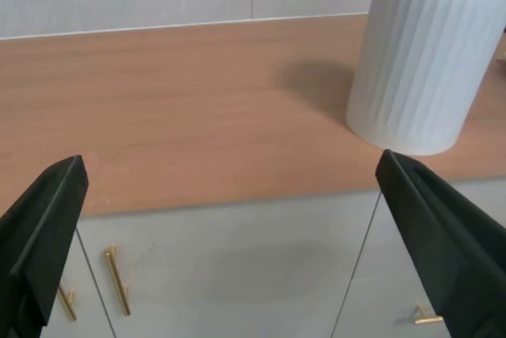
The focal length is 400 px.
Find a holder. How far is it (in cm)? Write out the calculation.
Location: (436, 58)
Edge pixels: (364, 40), (486, 70)
Apparent size = sqrt((486 - 364)**2 + (70 - 40)**2) = 126 px
True size ~ 12.9 cm
Depth = focal length * true size / apparent size = 400 * 12.9 / 126 = 41.0 cm
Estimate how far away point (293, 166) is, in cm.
48.4
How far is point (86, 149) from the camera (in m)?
0.53
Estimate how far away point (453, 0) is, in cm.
36.1
